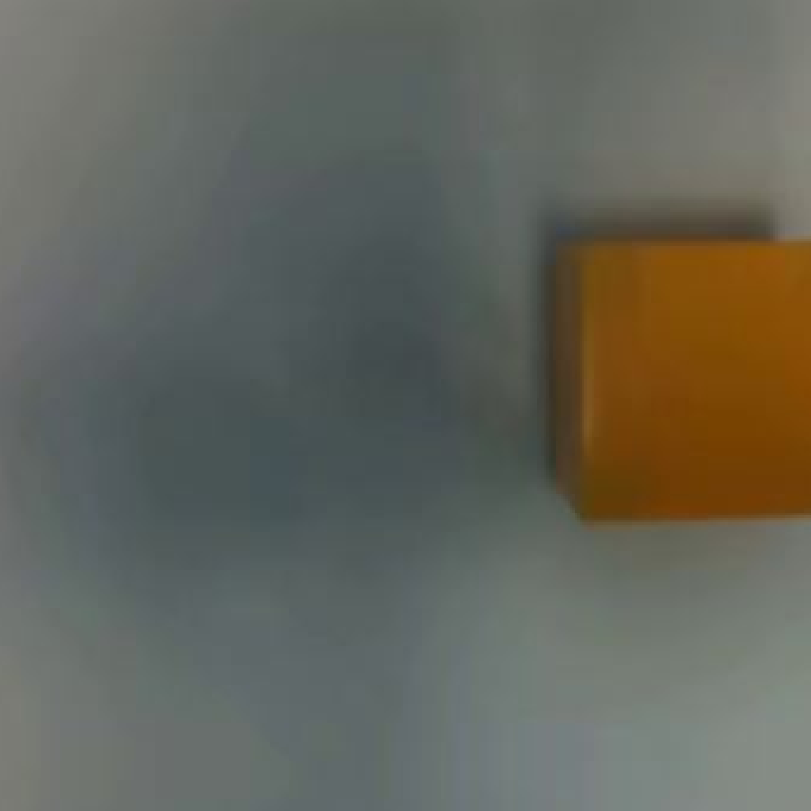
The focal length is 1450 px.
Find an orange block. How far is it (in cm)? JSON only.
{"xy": [702, 351], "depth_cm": 22.2}
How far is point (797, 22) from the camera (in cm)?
25.7
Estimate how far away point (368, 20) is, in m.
0.250
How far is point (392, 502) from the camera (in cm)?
26.3
